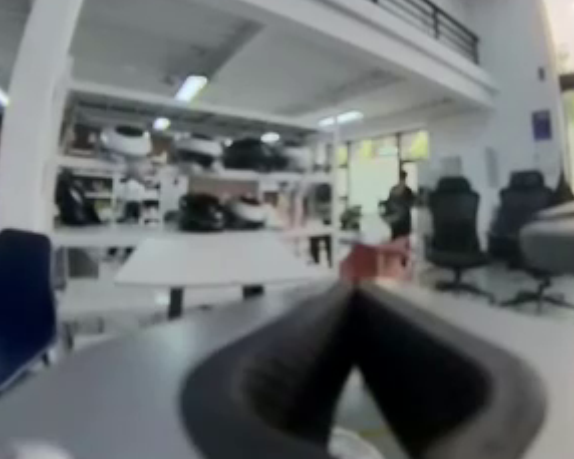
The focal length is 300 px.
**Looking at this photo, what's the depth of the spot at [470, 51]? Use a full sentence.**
The camera sees the spot at [470, 51] at a depth of 3571 millimeters.

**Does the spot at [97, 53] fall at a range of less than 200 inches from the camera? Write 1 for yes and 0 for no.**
1

